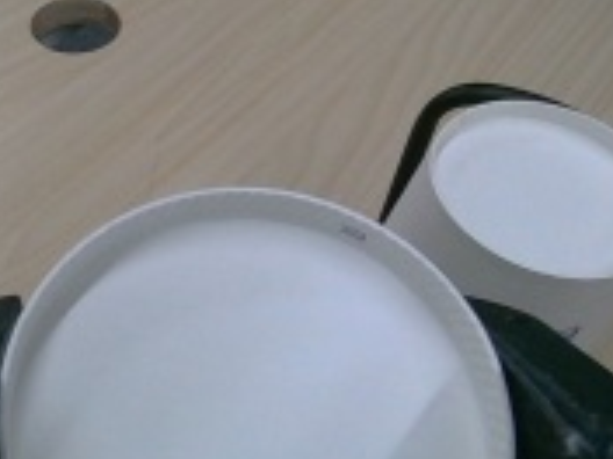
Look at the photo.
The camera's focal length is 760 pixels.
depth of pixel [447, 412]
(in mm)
84 millimetres
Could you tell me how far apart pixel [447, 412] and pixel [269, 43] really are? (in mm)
363 millimetres
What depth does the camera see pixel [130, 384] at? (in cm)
7.9 centimetres
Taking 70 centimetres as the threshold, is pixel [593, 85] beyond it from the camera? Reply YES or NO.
NO
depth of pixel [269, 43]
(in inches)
16.7 inches
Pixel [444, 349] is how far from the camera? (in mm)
89 millimetres
